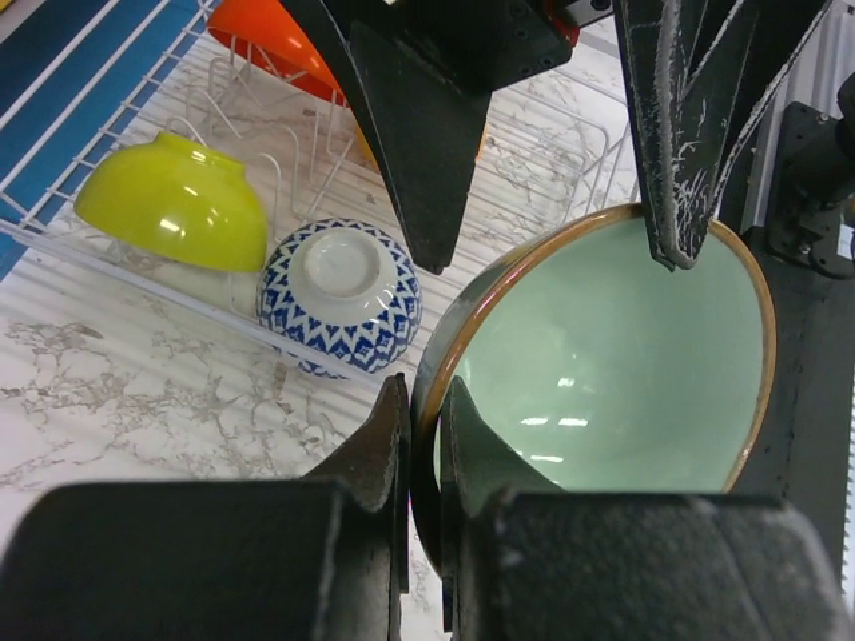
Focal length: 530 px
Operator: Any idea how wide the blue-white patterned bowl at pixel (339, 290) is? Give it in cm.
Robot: Around 10.7 cm.
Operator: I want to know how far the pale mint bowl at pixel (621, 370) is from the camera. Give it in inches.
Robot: Around 6.8 in.
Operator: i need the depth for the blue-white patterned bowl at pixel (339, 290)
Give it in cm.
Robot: Around 32.2 cm.
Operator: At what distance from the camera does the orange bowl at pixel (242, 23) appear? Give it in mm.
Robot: Around 328 mm.
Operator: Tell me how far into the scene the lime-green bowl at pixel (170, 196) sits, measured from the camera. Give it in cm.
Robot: Around 28.8 cm.
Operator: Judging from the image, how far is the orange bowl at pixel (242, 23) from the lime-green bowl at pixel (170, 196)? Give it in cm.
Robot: Around 12.8 cm.
